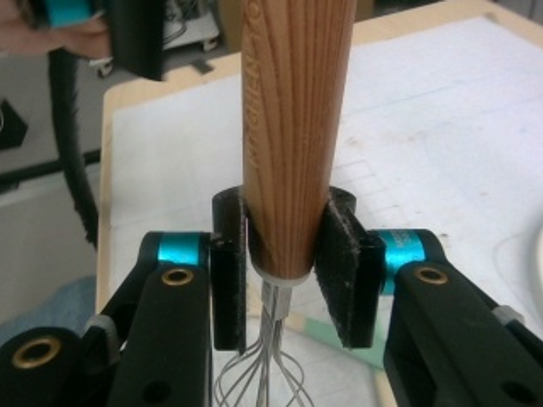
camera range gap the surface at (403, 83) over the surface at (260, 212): 34.2 centimeters
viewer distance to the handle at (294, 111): 7.1 centimeters
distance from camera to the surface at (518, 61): 43.1 centimeters
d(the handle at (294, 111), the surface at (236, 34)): 184.8 centimeters
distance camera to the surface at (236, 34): 173.5 centimeters
